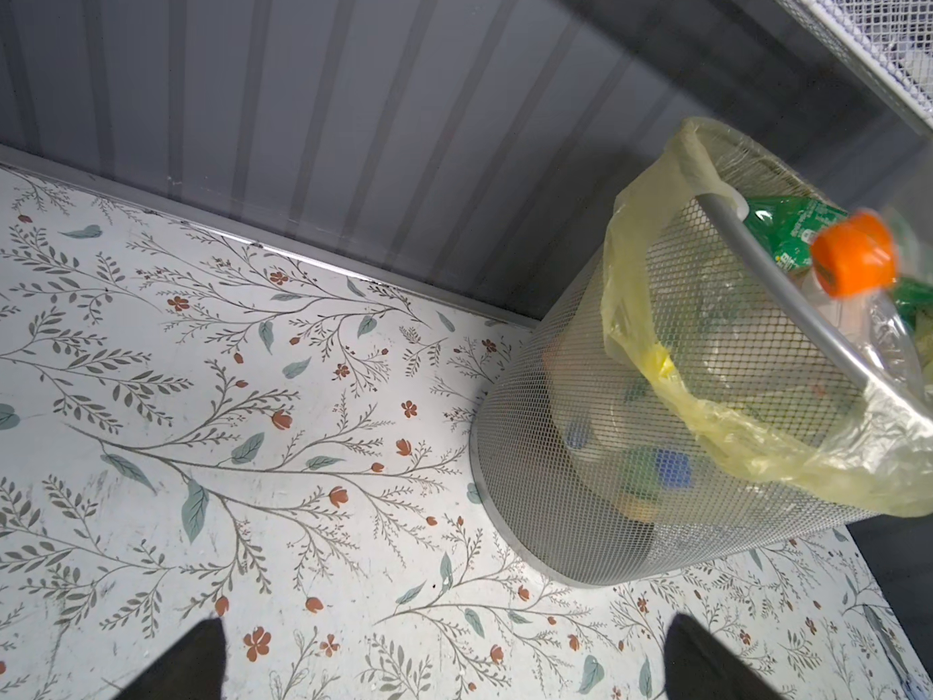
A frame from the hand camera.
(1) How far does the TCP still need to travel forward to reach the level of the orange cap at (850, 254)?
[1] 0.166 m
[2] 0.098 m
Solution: 1
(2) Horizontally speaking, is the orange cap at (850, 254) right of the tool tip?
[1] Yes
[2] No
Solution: 1
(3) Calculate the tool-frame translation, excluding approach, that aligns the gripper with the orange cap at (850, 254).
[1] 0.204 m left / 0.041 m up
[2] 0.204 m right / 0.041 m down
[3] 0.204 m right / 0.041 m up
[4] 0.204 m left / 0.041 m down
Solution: 3
